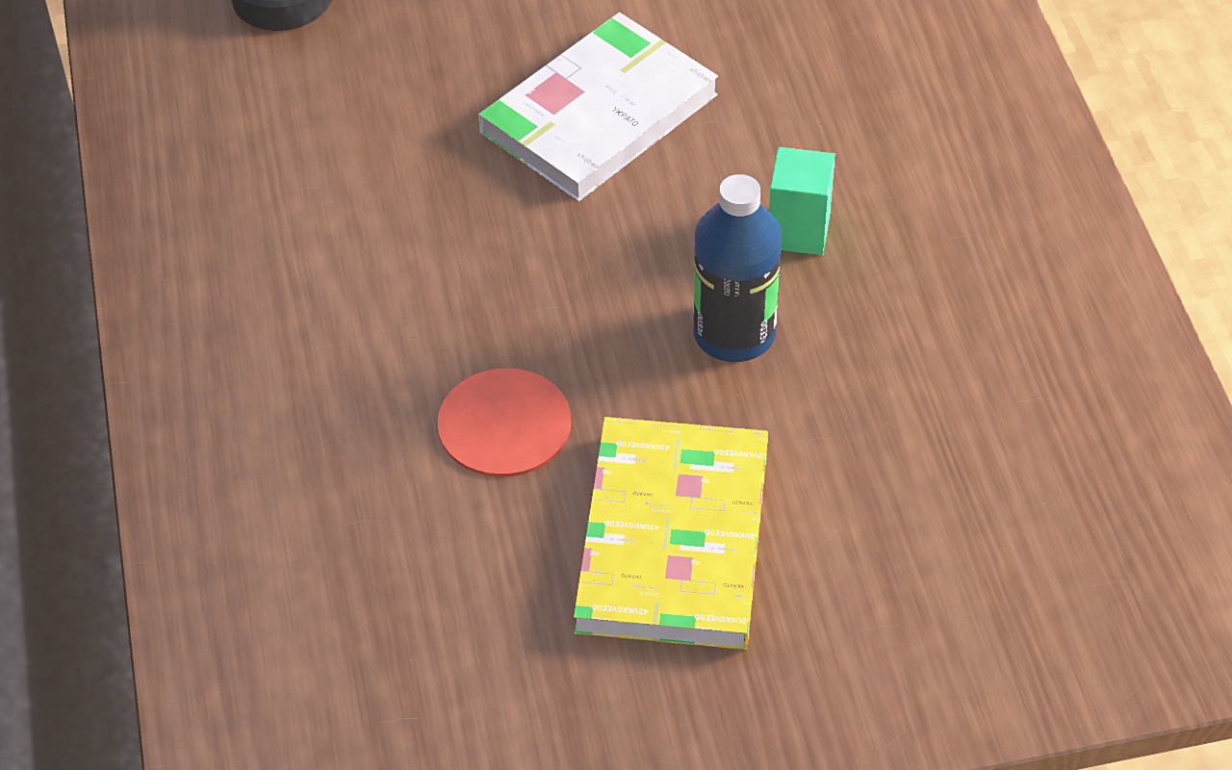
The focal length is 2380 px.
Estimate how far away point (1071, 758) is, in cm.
164.6
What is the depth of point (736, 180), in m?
1.76
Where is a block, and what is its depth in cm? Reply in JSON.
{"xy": [802, 198], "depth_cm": 187.8}
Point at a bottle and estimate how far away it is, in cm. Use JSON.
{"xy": [736, 273], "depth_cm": 177.6}
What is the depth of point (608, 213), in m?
1.96
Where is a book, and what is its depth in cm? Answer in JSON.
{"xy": [598, 106], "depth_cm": 200.3}
